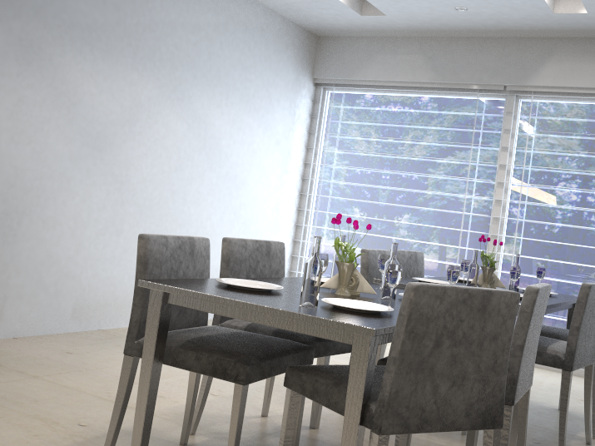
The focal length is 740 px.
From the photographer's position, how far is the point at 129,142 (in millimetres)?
4763

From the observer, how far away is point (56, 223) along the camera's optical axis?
4.36 metres

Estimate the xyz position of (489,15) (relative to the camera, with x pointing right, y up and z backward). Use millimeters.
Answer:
(1392, 1504, -5179)

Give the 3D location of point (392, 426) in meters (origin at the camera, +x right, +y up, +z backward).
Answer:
(0.23, -0.50, -1.84)

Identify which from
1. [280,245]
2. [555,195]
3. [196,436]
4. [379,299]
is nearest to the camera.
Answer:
[379,299]

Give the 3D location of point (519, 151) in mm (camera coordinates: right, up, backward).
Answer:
(1769, 572, -5741)

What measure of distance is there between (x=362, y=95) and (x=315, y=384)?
15.5ft

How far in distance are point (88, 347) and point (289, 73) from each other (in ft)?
9.90

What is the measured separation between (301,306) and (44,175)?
2.65m

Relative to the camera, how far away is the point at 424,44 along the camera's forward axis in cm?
603

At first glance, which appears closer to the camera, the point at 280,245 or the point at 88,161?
the point at 280,245

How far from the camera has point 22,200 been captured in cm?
414

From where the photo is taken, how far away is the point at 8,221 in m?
4.09

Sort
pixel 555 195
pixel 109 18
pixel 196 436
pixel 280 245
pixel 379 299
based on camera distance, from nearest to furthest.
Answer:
pixel 379 299 < pixel 196 436 < pixel 280 245 < pixel 109 18 < pixel 555 195

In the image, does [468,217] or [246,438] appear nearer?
[246,438]

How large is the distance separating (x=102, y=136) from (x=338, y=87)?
8.58 ft

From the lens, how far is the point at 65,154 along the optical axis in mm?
4345

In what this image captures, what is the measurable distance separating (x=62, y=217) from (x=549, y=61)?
12.1 feet

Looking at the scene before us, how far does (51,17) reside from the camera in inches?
162

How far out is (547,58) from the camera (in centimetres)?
550

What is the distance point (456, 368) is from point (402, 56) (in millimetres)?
4602

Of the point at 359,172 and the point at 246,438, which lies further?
the point at 359,172

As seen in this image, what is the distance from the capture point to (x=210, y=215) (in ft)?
18.3
